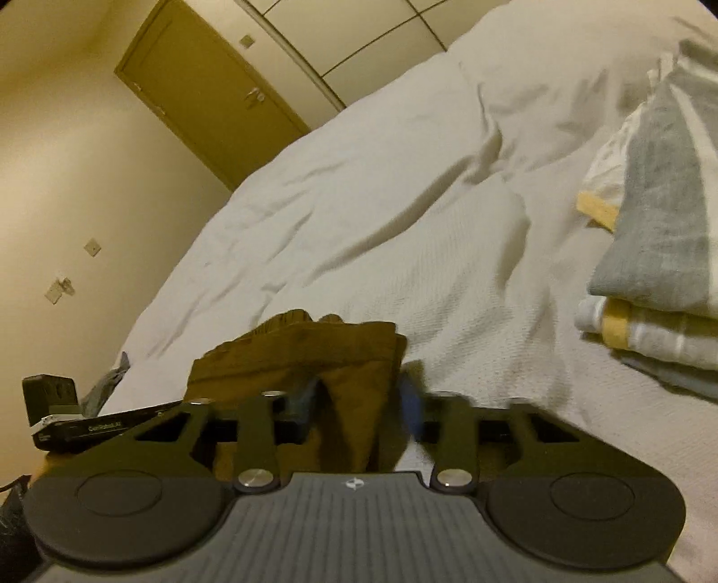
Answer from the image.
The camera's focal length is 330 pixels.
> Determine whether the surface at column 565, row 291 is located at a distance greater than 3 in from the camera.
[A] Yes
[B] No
A
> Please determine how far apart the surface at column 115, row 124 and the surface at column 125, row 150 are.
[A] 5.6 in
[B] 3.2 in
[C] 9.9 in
C
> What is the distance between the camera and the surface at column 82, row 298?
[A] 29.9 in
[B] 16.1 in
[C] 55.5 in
C
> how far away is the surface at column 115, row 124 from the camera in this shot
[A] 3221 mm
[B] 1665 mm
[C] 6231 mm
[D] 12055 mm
B
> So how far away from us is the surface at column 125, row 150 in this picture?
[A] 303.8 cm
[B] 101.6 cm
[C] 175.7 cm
C
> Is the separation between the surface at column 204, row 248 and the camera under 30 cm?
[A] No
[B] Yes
A
